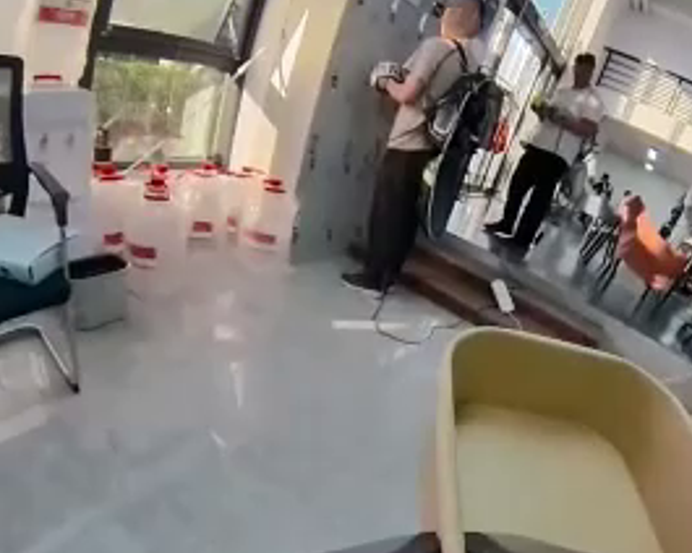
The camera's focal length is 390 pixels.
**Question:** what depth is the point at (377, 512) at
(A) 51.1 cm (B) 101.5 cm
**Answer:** B

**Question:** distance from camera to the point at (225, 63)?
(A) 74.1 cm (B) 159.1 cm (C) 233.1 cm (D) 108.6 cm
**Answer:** C

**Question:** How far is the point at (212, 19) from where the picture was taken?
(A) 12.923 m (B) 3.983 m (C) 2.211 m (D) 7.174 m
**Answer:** C

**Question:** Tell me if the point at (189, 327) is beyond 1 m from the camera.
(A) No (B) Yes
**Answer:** B

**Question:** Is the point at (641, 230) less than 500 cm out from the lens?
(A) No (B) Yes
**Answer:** B

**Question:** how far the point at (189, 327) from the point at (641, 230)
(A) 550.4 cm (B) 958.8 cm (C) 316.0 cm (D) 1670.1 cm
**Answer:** C

